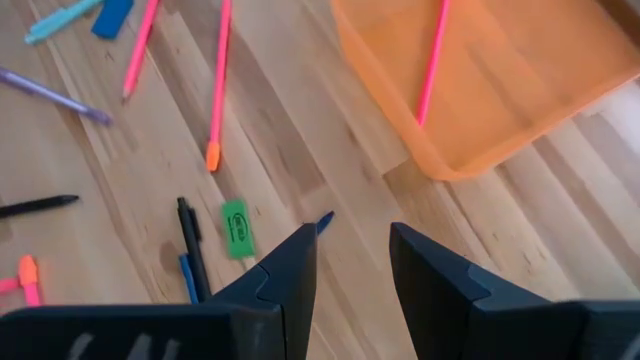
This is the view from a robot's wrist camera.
Q: A hand reaching in from which edge of the photo is more likely to knock the black pen @ (43,204), left or right?
A: left
Q: If the salmon-pink stick @ (432,68) and the orange eraser @ (27,269) traded places, would the salmon-pink stick @ (432,68) then be on the left or right of the orange eraser @ (27,269) in the photo?
A: left
Q: If I tell someone standing where the camera is to look right of the green eraser @ (234,209) to find the salmon-pink stick @ (432,68), is that correct advice?
A: yes
Q: Would the black pen @ (43,204) survive a crop that discards everything to the left of the gripper?
A: no
Q: Suppose a hand presses on the camera-view left side of the green eraser @ (234,209) and shoves it sideways; will the green eraser @ (234,209) go toward the gripper or away from the gripper?
A: toward the gripper
Q: If objects in the photo were listed from top to bottom, which of the orange eraser @ (27,269) or the salmon-pink stick @ (432,68) would come later?
A: the orange eraser
